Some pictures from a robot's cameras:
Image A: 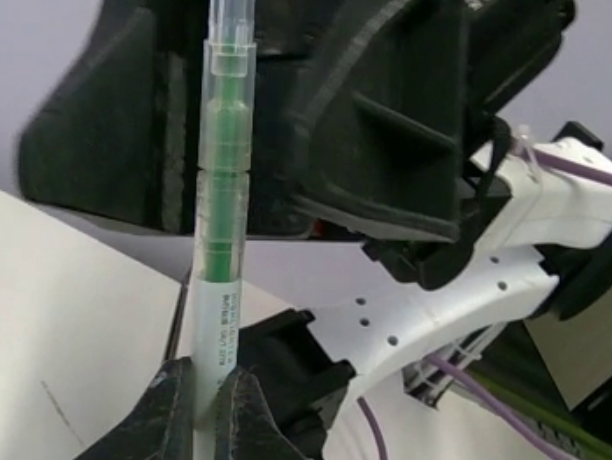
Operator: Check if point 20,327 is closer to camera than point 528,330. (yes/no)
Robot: yes
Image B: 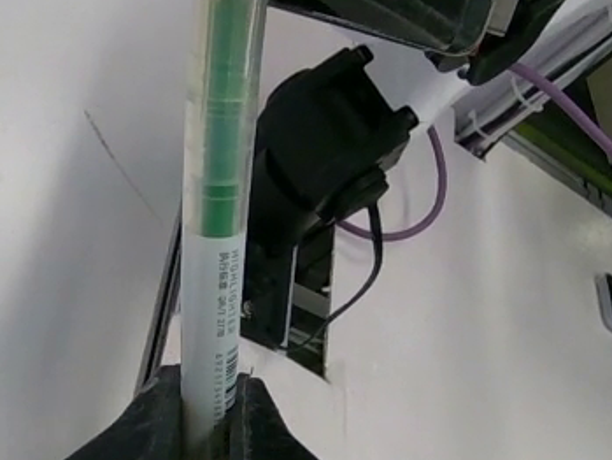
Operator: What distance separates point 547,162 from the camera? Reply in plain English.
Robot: The estimated depth of point 547,162 from the camera is 88.6 cm.
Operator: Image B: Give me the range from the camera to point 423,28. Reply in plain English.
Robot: Point 423,28 is at a depth of 12.8 cm.
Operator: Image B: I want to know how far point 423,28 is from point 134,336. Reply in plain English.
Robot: The actual distance between point 423,28 and point 134,336 is close to 32.8 cm.
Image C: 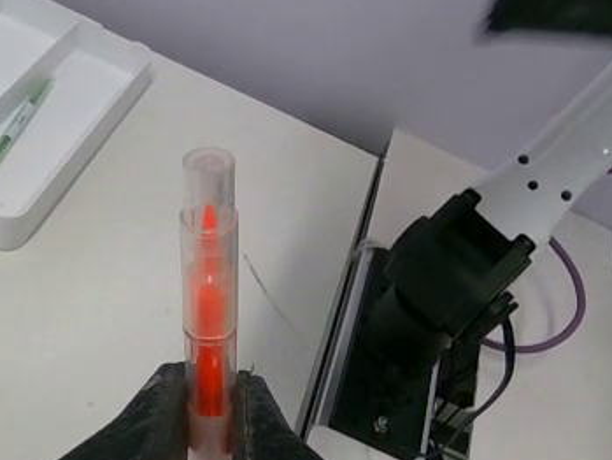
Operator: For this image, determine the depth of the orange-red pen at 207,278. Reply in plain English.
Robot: From where the picture was taken, the orange-red pen at 207,278 is about 12.2 cm away.
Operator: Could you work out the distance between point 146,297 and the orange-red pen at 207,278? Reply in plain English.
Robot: The distance from point 146,297 to the orange-red pen at 207,278 is 40.6 cm.
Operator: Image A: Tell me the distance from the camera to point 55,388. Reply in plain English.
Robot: Point 55,388 is at a depth of 48.4 cm.
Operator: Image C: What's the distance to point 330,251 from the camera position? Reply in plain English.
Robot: From the lens, point 330,251 is about 62.1 cm away.
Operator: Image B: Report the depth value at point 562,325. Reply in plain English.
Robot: The z-distance from the camera to point 562,325 is 72.5 cm.
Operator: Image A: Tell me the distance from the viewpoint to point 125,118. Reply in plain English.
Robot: The range from the camera to point 125,118 is 16.1 cm.
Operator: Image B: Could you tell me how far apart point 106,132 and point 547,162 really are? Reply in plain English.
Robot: The estimated distance from point 547,162 to point 106,132 is 59.1 cm.
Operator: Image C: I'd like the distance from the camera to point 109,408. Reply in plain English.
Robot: The scene depth at point 109,408 is 44.0 cm.
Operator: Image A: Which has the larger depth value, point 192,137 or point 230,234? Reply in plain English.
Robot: Comparing point 230,234 and point 192,137, the more distant object is point 192,137.
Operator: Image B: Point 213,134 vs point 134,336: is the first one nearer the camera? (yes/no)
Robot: yes
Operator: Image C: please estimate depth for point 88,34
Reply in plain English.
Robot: The range from the camera to point 88,34 is 67.4 cm.
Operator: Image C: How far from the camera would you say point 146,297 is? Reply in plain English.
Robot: Point 146,297 has a depth from the camera of 51.2 cm.
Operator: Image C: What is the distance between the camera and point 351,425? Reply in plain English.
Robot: Along the camera's viewing axis, point 351,425 is 49.4 cm out.
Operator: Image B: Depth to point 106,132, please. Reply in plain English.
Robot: In camera coordinates, point 106,132 has a depth of 48.7 cm.
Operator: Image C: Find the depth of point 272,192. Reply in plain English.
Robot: In camera coordinates, point 272,192 has a depth of 64.6 cm.
